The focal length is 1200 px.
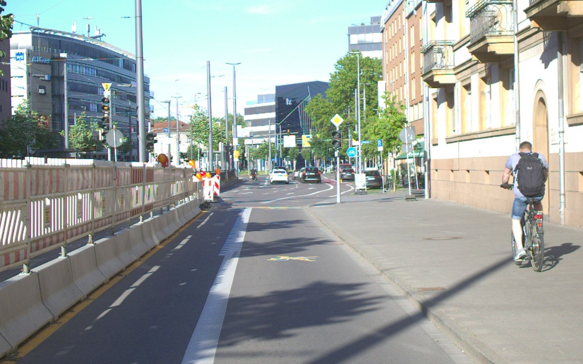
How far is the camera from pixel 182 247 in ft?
76.3

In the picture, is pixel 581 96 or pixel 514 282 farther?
pixel 581 96

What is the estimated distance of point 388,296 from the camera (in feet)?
47.6

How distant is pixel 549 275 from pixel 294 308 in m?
3.95

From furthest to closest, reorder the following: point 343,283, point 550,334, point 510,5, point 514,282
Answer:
point 510,5 > point 343,283 > point 514,282 > point 550,334

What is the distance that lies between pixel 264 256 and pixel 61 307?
9.32 m

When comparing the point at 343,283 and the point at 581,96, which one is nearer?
the point at 343,283

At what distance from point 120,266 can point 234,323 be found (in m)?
4.92

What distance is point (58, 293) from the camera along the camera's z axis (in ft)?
40.0

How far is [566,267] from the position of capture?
16.5 metres

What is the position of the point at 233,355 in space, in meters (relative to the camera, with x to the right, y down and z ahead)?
(-0.49, 1.44, 10.01)

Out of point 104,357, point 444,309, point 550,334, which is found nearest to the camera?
point 104,357

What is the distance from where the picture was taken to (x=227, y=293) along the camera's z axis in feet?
48.3

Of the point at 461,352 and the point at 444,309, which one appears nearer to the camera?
the point at 461,352

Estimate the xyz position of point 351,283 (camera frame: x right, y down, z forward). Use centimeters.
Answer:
(82, 138, 1637)

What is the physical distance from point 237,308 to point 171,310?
0.72m

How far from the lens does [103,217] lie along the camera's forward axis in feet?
51.9

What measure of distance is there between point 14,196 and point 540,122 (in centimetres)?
2140

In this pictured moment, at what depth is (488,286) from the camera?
14.6 metres

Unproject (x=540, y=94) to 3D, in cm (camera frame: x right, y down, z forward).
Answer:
(618, -216, 2988)

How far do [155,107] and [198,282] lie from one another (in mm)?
30469

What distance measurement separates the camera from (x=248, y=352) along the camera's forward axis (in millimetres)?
10153

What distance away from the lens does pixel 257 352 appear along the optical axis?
33.6ft
